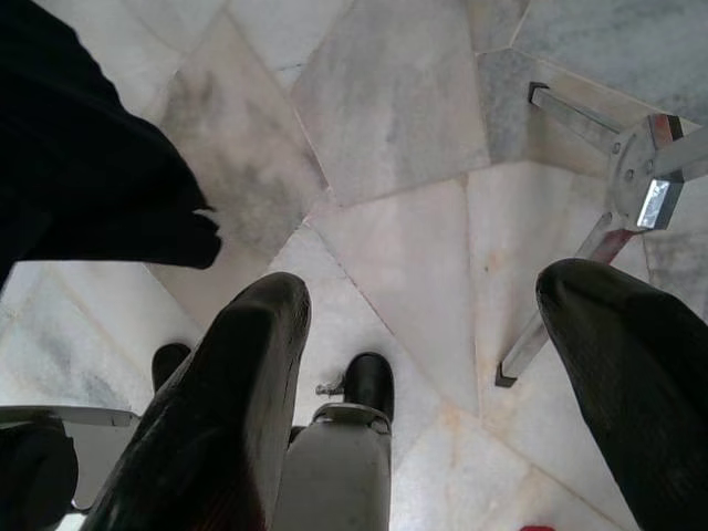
Input: Work out how far the point at (388, 165) is from the camera's viewpoint.
Output: Depth: 66 centimetres.
Input: Depth comparison between the point at (591, 488) and the point at (242, 366): which is farther?
Output: the point at (591, 488)
Input: What's the distance from my viewpoint to the point at (188, 370)?
Output: The camera is 6 centimetres from the point at (188, 370).
Input: Give me the direct distance from the point at (242, 366) to the point at (180, 45).
Output: My estimate is 77 centimetres.
Input: is the point at (555, 181) further away than 26 centimetres from cam
Output: Yes.
Input: the point at (180, 45) further than 200 centimetres from cam
Output: No.
